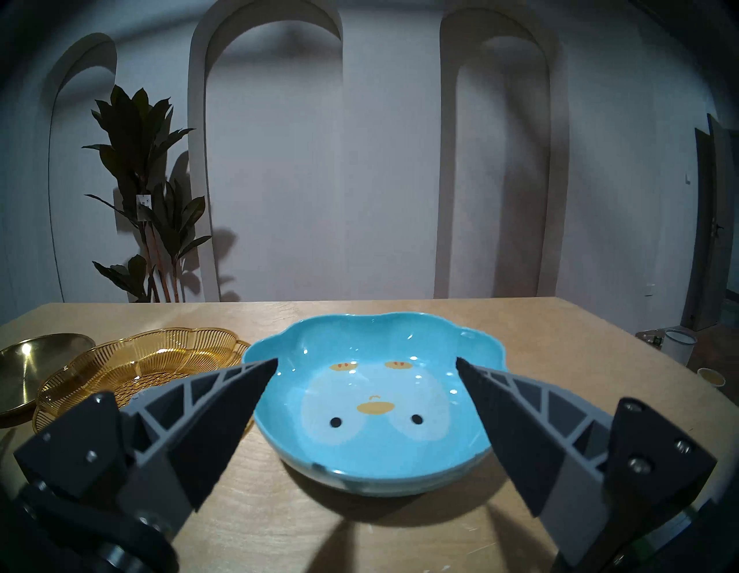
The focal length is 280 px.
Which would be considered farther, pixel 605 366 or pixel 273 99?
pixel 273 99

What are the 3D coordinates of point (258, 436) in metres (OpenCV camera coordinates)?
(-0.087, 0.123, 0.217)

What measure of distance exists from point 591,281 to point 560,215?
49.2 centimetres

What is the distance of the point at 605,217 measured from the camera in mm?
1541

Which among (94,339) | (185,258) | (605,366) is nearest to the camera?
(605,366)

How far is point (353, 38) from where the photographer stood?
4.032 ft

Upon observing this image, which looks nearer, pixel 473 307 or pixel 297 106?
pixel 473 307

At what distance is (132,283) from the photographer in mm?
1183

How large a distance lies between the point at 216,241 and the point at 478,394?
1.82 m

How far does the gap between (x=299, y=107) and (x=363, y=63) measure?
42.1cm

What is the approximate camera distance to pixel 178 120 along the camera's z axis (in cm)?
124.6

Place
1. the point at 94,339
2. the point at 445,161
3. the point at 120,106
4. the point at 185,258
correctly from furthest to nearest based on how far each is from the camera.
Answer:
the point at 445,161, the point at 185,258, the point at 120,106, the point at 94,339

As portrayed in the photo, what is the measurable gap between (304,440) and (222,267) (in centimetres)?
169.0

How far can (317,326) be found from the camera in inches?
12.69

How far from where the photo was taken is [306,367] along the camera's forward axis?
297 mm

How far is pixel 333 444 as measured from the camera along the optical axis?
8.15 inches

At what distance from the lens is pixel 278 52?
1.37 metres

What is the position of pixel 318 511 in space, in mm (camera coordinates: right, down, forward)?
(-29, 140, 157)

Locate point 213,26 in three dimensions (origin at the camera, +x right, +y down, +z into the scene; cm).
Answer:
(-84.9, -144.3, 123.6)

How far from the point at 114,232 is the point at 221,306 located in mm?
1682

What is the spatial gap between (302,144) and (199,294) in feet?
3.32

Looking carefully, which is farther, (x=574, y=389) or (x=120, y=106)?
(x=120, y=106)

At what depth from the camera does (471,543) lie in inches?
5.22
